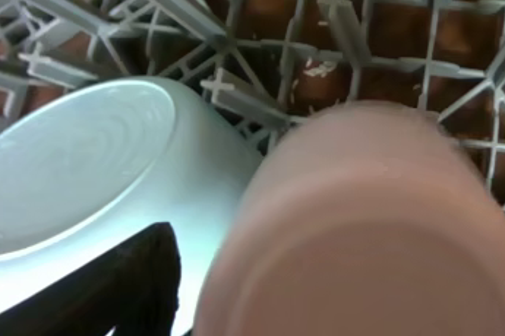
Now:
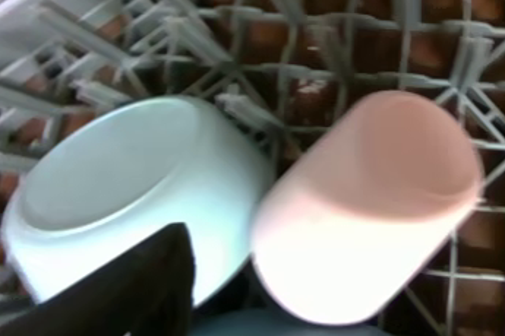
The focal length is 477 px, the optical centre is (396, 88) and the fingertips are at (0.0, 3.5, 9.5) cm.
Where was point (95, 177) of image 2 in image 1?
[41, 180]
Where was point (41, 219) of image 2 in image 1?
out of view
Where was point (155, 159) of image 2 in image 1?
[117, 163]
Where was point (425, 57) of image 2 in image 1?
[454, 41]
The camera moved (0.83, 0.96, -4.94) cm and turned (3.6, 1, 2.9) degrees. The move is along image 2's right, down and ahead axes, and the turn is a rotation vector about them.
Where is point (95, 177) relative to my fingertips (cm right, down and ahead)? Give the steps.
Match in image 1: (41, 180)
Lens distortion: small
Corrected for the turn = (41, 180) rotated by (-3.6, -1, -2.9) degrees = (28, 232)
Shift in x = 28 - 95 = -67 px
Pixels from centre = 28 - 396 = -368 px
Depth = (focal length × move right - pixels from centre × move ahead) / shift = (477 × 0.83 - (-368) × (-4.94)) / (-67) = (395.91 - 1817.92) / (-67) = -1422.01 / (-67) = 21.2 cm
Right of the camera = (x - centre x) × depth / focal length = (95 - 396) × 21.2 / 477 = -13.4 cm
Down from the camera = (y - centre y) × depth / focal length = (177 - 88) × 21.2 / 477 = 4.0 cm
From the fingertips = (right, down, depth) - fingertips = (-13.4, 4.0, 21.2) - (0.0, 3.5, 9.5) = (-13.4, 0.5, 11.7) cm
Between the fingers? no
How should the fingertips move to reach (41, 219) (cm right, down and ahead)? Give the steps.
Match in image 1: out of view, so can't triangulate
Depth by eye ≈ 19.5 cm
Right of the camera ≈ -14.7 cm
Down from the camera ≈ 5.5 cm
From the fingertips = (right, down, depth) - fingertips = (-14.7, 5.5, 19.5) - (0.0, 3.5, 9.5) = (-14.7, 2.0, 10.0) cm
Between the fingers? no
